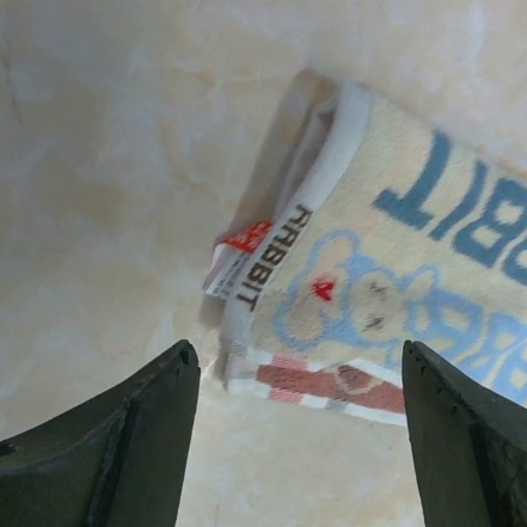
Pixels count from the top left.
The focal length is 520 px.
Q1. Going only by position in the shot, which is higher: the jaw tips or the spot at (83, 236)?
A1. The spot at (83, 236).

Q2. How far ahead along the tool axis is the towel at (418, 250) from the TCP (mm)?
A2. 80 mm forward.

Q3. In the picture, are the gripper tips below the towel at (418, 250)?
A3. Yes.

